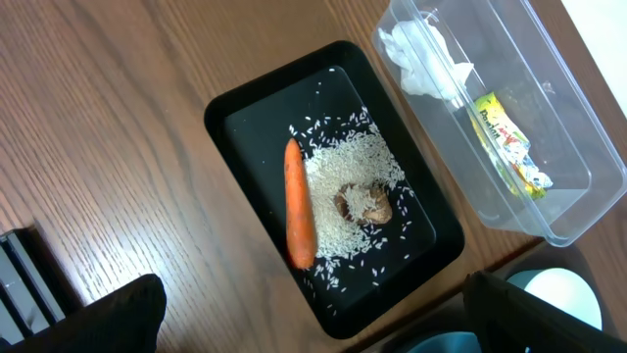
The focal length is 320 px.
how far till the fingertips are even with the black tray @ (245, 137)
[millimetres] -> 257 millimetres
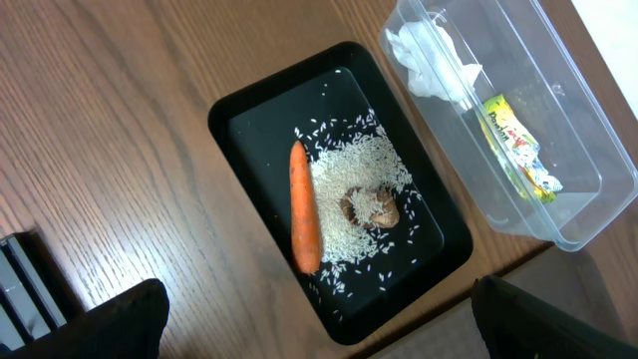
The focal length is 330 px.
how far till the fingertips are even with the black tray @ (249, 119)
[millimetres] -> 271 millimetres
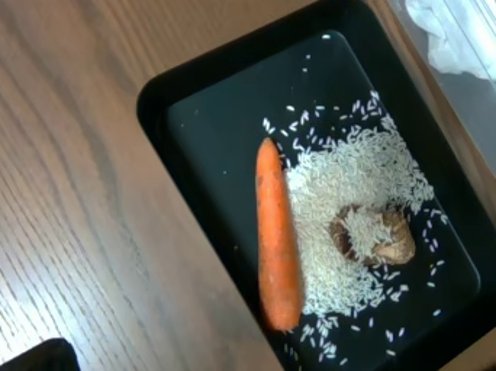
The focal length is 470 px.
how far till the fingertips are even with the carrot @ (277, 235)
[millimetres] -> 214 millimetres
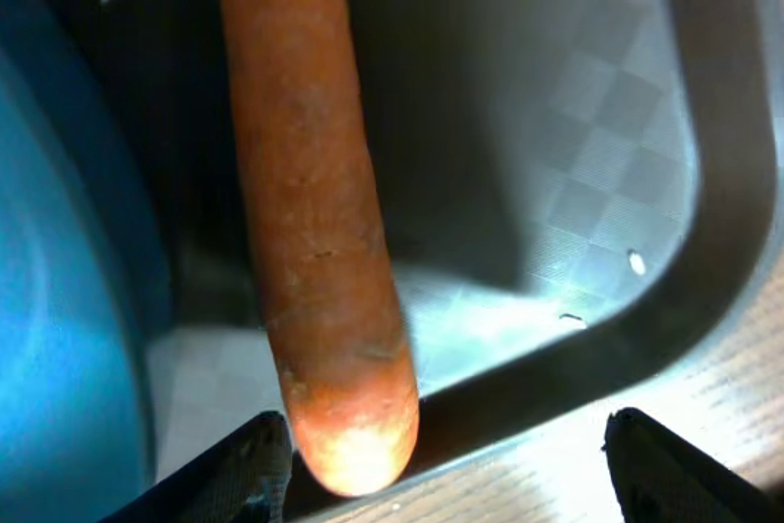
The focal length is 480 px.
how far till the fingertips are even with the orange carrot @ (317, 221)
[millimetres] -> 7 millimetres
